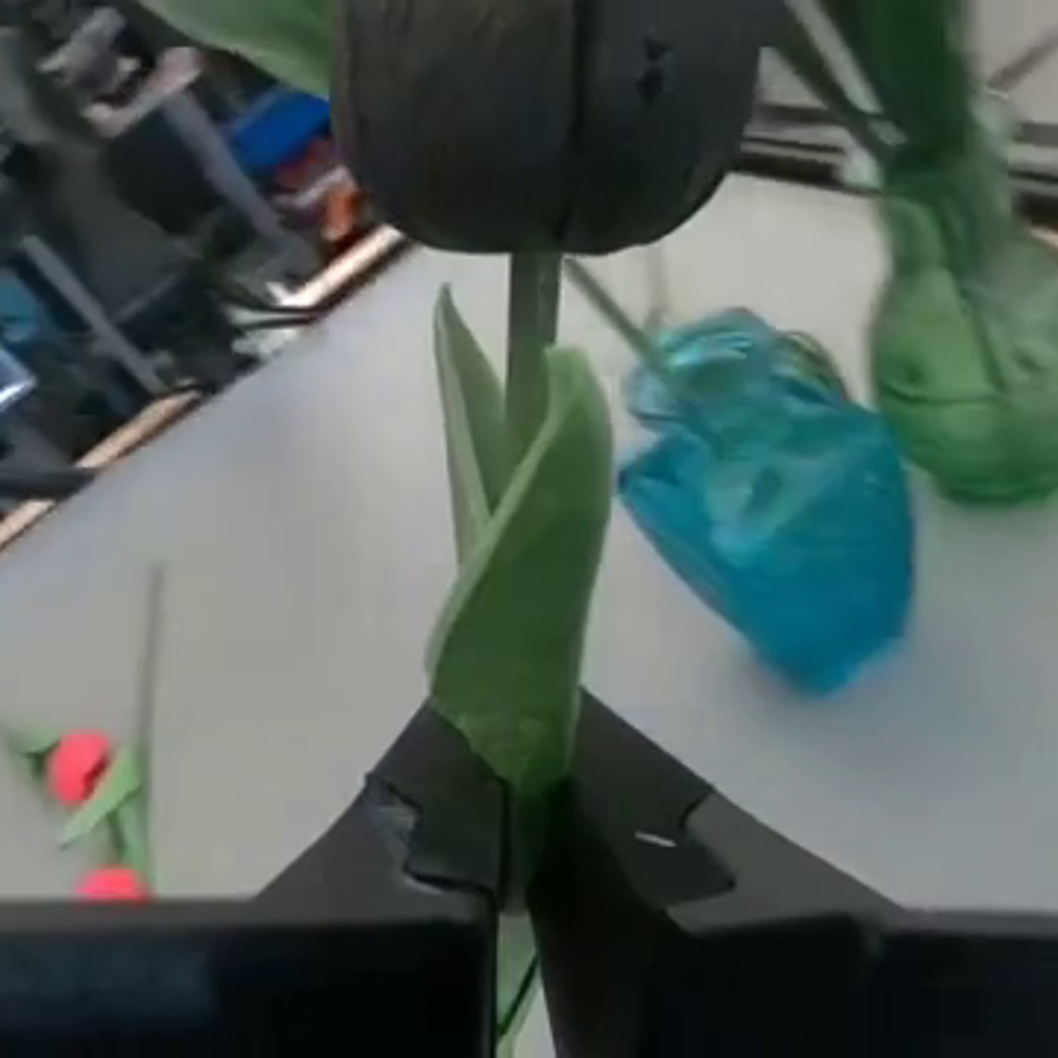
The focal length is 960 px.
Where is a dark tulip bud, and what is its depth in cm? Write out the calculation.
Pixel: (536, 116)
Endpoints: (333, 126), (745, 126)
Apparent size = 745 − 333 = 412 px
True size ≈ 3.7 cm
Depth = focal length × true size ÷ apparent size = 960 × 3.7 ÷ 412 = 8.6 cm
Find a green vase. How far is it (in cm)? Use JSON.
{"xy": [988, 333], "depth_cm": 29.3}
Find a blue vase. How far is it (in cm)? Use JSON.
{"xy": [765, 483], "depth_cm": 27.2}
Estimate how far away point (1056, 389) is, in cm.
29.2
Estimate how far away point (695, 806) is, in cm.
7.1
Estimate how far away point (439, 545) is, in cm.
51.8
